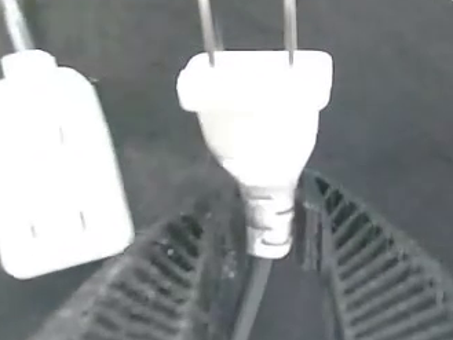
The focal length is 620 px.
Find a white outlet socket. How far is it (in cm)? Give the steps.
Location: (48, 172)
Edge pixels: (19, 53), (72, 266)
Span in pixels = sqrt((72 - 19)**2 + (266 - 53)**2) = 219 px
Real span ~ 5.9 cm
Depth = focal length * real span / span in pixels = 620 * 5.9 / 219 = 16.7 cm
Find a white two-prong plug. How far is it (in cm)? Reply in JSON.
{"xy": [255, 102], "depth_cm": 10.5}
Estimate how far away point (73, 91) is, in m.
0.16
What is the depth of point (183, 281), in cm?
9.6
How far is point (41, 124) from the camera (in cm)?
16.0
